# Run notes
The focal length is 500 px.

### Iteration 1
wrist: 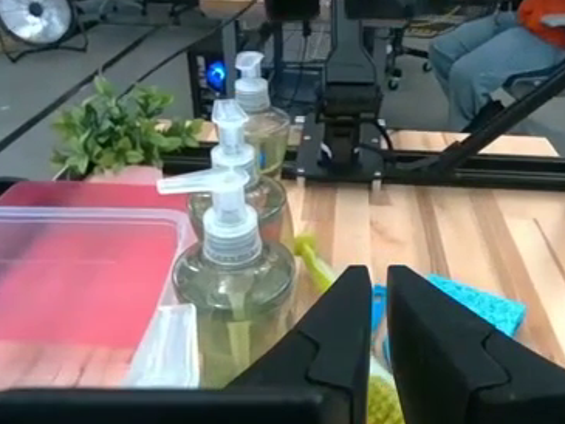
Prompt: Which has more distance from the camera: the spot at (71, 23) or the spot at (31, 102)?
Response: The spot at (71, 23) is the farther one.


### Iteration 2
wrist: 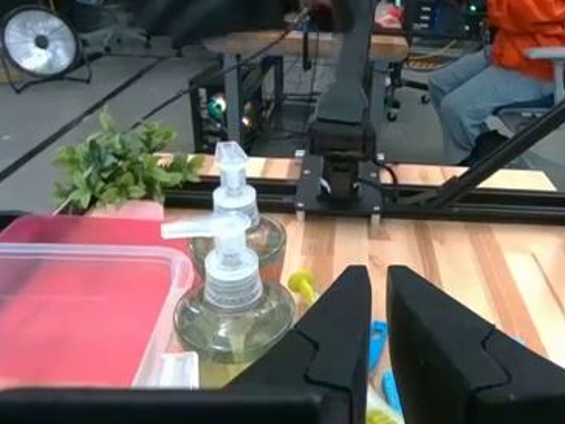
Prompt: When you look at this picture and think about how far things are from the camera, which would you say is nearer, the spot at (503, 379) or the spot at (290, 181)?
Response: The spot at (503, 379) is closer to the camera.

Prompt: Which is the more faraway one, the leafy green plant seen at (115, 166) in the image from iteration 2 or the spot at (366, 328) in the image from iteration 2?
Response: The leafy green plant seen at (115, 166) in the image from iteration 2 is more distant.

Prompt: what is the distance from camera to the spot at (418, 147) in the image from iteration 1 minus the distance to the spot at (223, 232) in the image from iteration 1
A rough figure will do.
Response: 508 mm.


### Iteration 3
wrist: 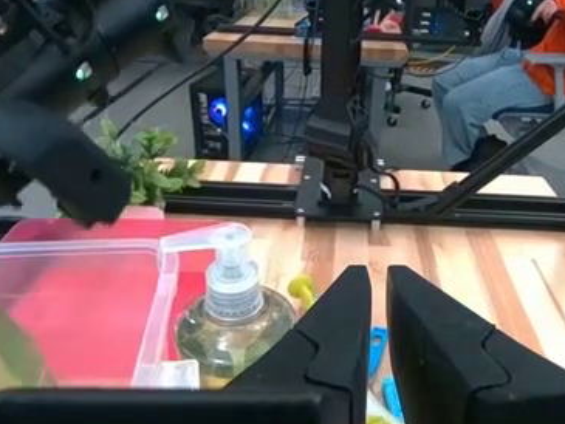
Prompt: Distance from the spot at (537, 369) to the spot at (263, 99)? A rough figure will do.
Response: I get 2600 mm.

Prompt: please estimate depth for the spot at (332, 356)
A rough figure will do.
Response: 67 mm or so.

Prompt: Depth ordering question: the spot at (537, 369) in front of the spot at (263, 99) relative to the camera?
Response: yes


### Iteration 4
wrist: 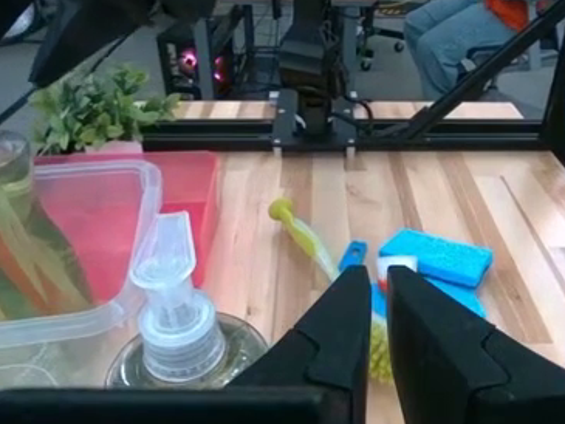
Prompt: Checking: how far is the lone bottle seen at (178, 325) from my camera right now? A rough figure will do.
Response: Close to 168 mm.

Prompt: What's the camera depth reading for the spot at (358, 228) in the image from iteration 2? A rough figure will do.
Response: I'd estimate 652 mm.


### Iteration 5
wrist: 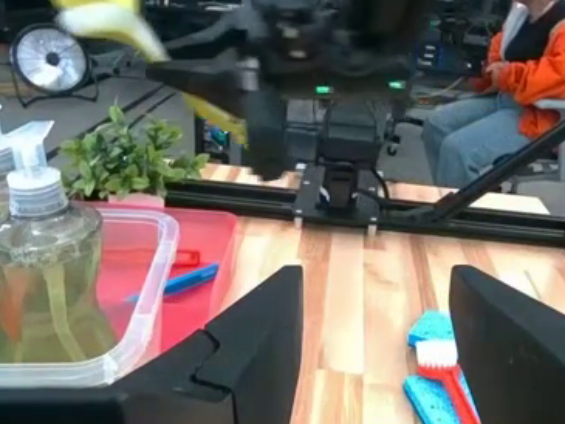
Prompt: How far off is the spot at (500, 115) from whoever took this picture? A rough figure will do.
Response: Somewhere near 1885 mm.

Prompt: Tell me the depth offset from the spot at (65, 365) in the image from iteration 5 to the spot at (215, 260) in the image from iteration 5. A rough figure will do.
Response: By about 313 mm.

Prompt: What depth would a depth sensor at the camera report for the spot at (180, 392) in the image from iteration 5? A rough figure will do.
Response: Looks like 60 mm.

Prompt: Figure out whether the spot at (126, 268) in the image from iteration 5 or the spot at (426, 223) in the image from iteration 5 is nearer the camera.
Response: Should be the spot at (126, 268) in the image from iteration 5.

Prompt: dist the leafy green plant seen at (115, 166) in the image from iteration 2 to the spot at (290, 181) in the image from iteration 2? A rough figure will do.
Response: approx 259 mm

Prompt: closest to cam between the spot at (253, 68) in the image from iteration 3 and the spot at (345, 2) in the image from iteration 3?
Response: Going with the spot at (345, 2) in the image from iteration 3.

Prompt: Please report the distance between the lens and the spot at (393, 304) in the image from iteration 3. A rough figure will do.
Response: I'd say 91 mm.

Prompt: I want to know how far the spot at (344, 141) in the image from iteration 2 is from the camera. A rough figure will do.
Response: Approximately 632 mm.

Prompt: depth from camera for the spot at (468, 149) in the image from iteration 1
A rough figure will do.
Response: The depth is 632 mm.

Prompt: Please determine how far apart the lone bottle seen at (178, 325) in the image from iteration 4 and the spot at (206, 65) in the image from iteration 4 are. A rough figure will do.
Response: My estimate is 1857 mm.

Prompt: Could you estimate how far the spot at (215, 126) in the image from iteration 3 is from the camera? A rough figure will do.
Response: It's about 2315 mm away.

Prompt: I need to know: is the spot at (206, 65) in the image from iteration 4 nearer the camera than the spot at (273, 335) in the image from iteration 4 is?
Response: no

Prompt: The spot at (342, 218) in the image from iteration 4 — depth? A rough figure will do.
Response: Approximately 569 mm.

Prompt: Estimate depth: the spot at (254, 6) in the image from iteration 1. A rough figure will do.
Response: Approximately 1701 mm.

